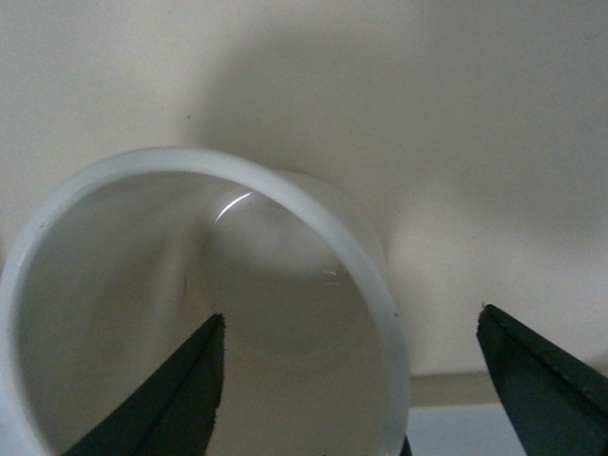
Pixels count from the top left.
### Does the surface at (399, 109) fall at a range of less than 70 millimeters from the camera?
No.

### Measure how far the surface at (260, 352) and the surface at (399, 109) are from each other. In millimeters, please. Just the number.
118

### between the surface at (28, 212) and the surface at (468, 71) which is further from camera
surface at (28, 212)

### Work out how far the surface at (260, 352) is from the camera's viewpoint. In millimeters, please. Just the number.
165

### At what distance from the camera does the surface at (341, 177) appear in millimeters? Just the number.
158

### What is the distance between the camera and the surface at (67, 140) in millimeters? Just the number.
177

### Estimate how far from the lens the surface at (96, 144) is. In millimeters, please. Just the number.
175

